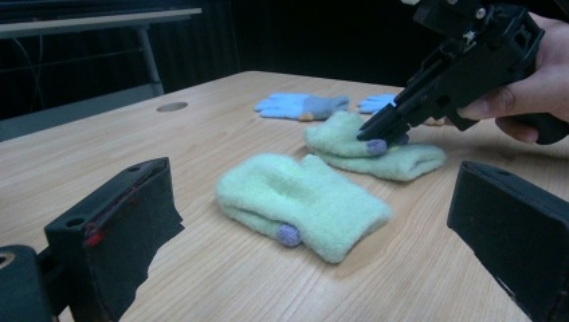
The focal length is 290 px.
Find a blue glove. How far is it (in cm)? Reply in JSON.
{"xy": [295, 106], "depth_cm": 39.3}
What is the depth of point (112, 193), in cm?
7.2
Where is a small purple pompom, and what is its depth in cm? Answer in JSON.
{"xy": [289, 234], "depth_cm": 17.6}
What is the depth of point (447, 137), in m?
0.298
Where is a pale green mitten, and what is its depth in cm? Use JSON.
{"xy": [283, 195], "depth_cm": 20.2}
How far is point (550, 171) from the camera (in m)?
0.232
